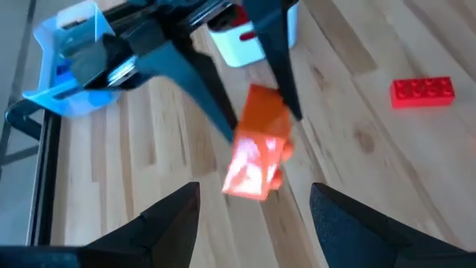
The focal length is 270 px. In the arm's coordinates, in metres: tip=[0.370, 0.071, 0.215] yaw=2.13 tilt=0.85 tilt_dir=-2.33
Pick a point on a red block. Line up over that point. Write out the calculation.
Red block: at (428, 91)
Where the gripper would land: (298, 252)
Gap right in the image ≈ 0.177 m
Gap up in the image ≈ 0.179 m
Image right, in the arm's axes = (cos(yaw), sin(yaw)) = (cos(2.13), sin(2.13)) = (-0.531, 0.848)
Image up, in the arm's axes = (-sin(yaw), cos(yaw)) = (-0.848, -0.531)
Move = gap right × image right + gap up × image up = 0.177 × (-0.531, 0.848) + 0.179 × (-0.848, -0.531) = (-0.246, 0.055) m
New position = tip + move = (0.370, 0.071) + (-0.246, 0.055) = (0.124, 0.126) m
Distance to move = √((-0.246)² + 0.055²) = 0.252 m
Already lined up (within 0.02 m)? 0.252 ≥ 0.02, so no
